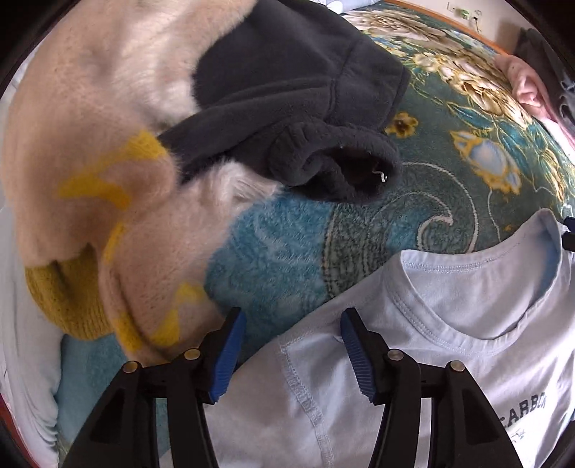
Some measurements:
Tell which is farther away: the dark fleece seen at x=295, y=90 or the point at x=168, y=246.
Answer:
the dark fleece seen at x=295, y=90
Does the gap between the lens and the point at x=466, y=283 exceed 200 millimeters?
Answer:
no
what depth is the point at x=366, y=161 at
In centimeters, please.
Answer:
9.8 centimeters
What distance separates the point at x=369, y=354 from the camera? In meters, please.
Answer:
0.076 meters
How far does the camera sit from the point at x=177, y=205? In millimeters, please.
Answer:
75 millimeters
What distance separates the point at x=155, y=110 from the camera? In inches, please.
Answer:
2.8 inches
